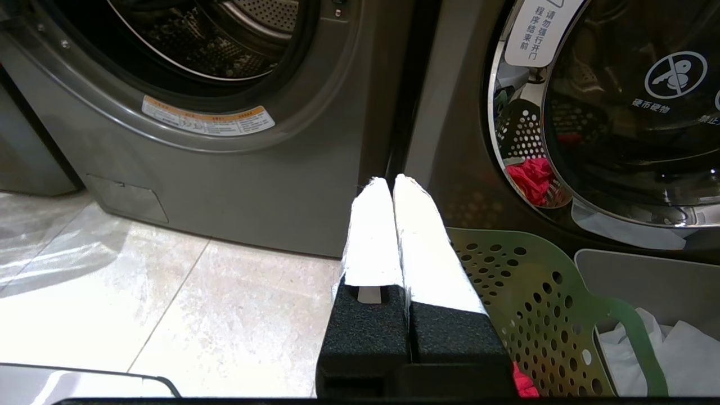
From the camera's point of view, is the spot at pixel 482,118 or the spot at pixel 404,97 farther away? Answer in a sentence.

The spot at pixel 404,97 sits farther back.

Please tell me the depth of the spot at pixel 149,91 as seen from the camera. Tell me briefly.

Maybe 60.9 centimeters.

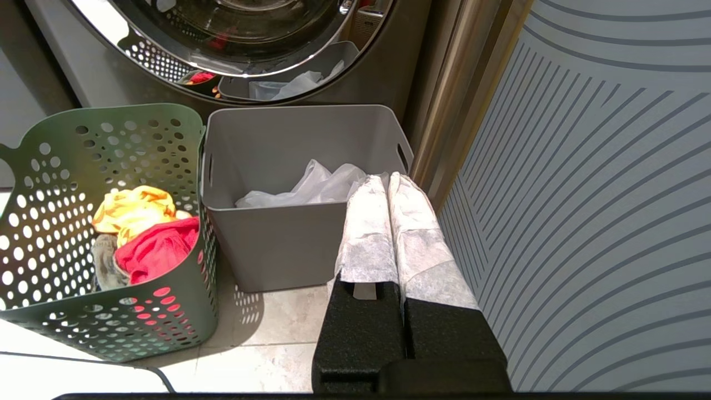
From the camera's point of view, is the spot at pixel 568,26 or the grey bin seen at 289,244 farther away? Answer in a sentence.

The grey bin seen at 289,244 sits farther back.

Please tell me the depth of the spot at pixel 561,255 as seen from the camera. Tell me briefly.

Maybe 25.6 centimeters.

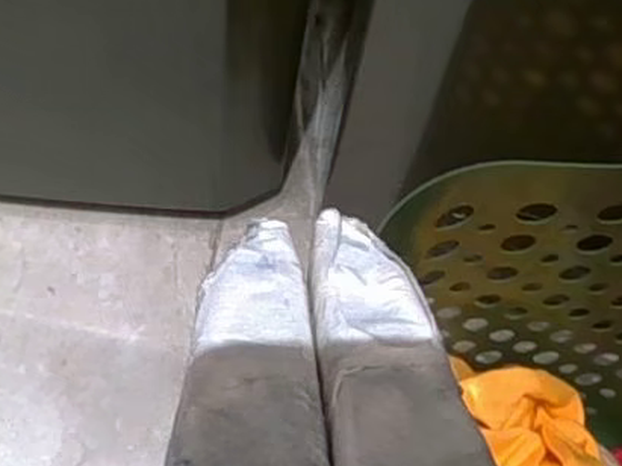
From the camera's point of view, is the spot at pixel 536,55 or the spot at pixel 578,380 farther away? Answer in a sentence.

The spot at pixel 578,380 sits farther back.

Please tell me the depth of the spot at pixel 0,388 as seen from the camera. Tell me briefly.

Maybe 66.9 centimeters.

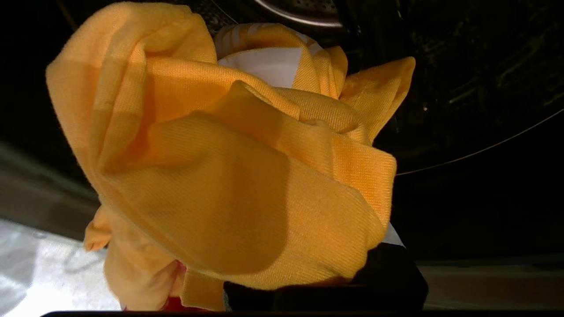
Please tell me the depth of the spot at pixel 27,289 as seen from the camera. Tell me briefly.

Maybe 47.3 centimeters.

